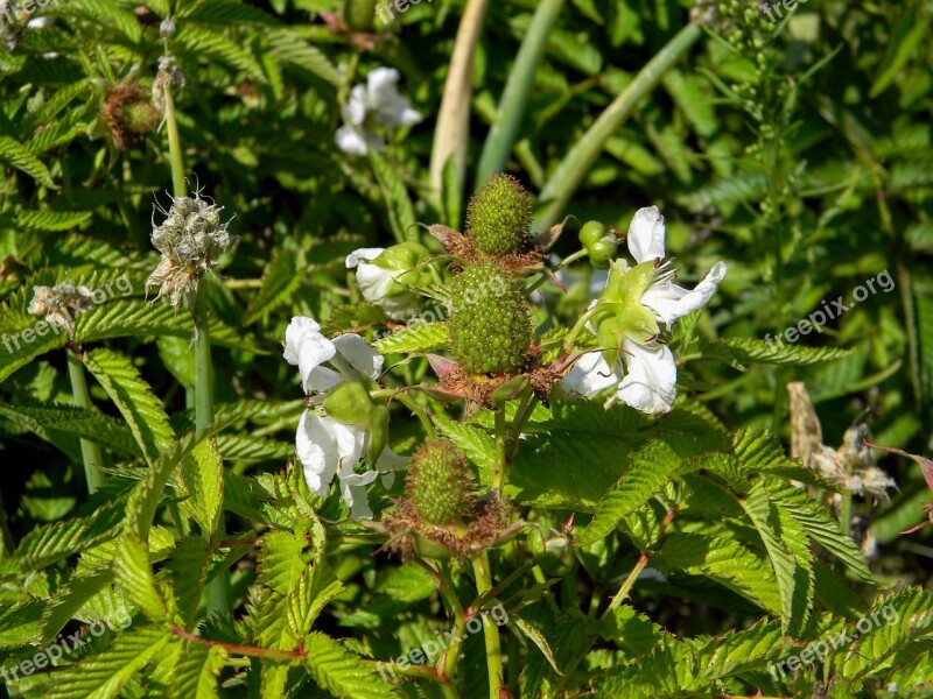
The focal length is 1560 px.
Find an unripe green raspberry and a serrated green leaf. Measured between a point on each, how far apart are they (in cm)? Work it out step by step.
Unripe green raspberry: pixel (489, 320), depth ≈ 28.7 cm
Serrated green leaf: pixel (784, 557), depth ≈ 29.6 cm
Difference across the image ≈ 7.2 cm
Depth difference = 29.6 − 28.7 = 0.9 cm
Total distance = √(difference across the image² + depth difference²) = √(7.2² + 0.9²) = 7.3 cm
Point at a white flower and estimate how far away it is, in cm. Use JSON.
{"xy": [640, 323], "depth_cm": 29.6}
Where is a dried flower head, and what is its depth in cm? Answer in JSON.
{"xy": [187, 246], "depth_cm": 30.8}
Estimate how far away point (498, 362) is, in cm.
28.8
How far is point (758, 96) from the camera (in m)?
0.429
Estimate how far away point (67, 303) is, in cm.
34.1
